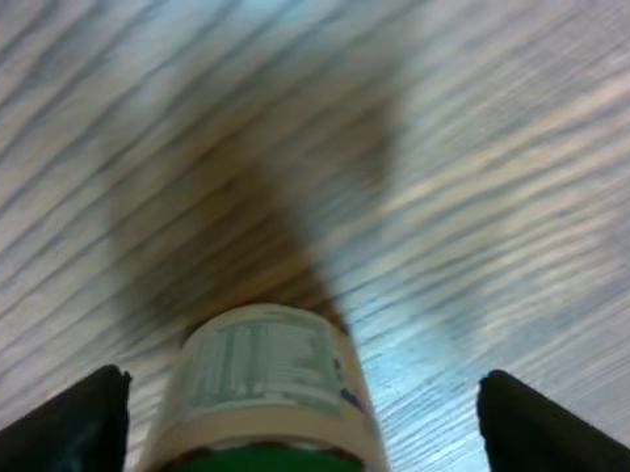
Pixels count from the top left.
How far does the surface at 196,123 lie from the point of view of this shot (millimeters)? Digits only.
123
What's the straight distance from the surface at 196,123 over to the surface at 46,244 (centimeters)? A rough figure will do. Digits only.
6
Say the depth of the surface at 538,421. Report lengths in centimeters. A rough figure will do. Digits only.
7
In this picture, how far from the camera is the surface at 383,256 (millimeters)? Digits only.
143
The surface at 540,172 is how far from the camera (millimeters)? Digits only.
136
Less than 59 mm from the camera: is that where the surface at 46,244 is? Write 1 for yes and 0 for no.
0
